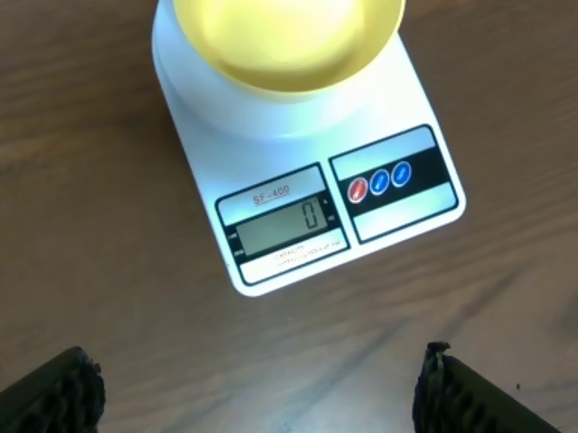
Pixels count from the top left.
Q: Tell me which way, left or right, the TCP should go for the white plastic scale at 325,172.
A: Right.
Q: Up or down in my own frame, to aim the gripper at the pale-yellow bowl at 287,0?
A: Up.
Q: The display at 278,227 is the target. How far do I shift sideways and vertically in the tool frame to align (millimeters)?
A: Right: 9 mm and down: 65 mm.
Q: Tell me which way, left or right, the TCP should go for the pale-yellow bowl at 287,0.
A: Right.
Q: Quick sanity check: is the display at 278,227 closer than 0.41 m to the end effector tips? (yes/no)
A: Yes.
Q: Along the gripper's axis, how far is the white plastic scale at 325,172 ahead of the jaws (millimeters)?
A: Roughly 205 mm.
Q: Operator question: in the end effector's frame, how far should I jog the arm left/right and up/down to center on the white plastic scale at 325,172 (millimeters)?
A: Right: 37 mm and down: 38 mm.
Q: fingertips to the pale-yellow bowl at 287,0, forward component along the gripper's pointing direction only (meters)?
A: Roughly 0.240 m.
